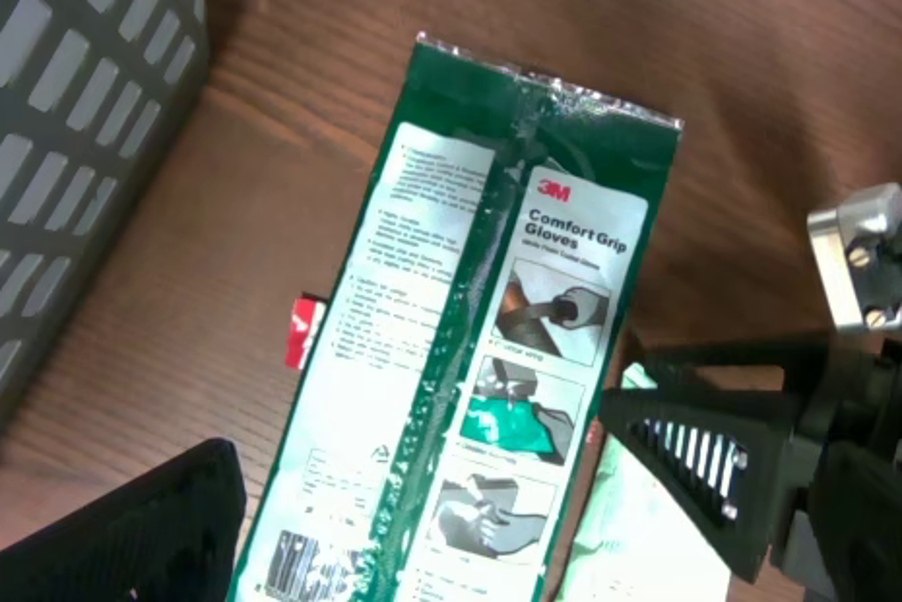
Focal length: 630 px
To face the package at (412, 505) head-on, the hand should translate 5.0 cm to the left and 15.5 cm down.
The approach depth from the fingertips to the package at (412, 505) is about 13.5 cm.
